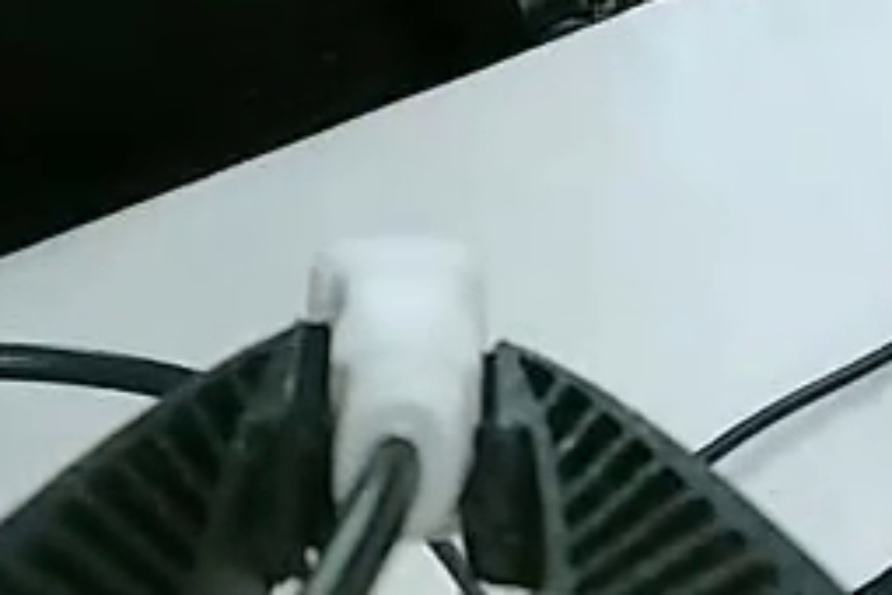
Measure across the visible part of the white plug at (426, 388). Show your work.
True size ≈ 1.2 cm
Opposite edges: (330, 388), (480, 388)
Apparent size = 480 − 330 = 150 px
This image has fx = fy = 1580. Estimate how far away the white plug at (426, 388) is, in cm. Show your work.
Depth = focal length × true size / apparent size = 1580 × 1.2 / 150 = 12.6 cm
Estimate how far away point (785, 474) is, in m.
0.324
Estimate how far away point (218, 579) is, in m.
0.104
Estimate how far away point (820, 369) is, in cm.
34.2
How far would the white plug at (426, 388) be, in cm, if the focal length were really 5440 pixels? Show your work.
Depth = focal length × true size / apparent size = 5440 × 1.2 / 150 = 43.5 cm
